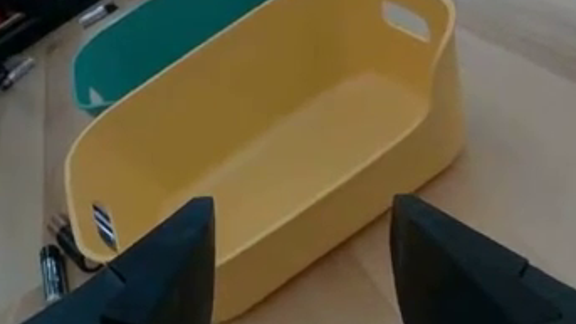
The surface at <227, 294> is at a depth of 7.4 in.
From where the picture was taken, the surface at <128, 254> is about 3.1 in away.
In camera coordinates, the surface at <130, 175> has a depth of 9.8 in.
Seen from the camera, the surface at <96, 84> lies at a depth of 12.3 in.
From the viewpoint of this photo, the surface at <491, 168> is 8.3 in away.
